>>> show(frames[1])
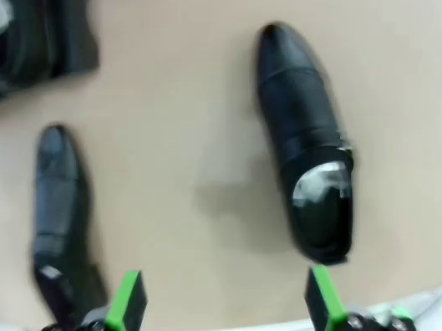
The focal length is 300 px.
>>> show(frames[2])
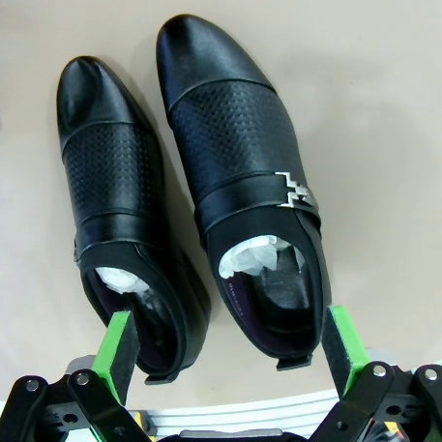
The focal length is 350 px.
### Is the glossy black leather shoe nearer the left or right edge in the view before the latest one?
right

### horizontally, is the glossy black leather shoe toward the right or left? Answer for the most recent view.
left

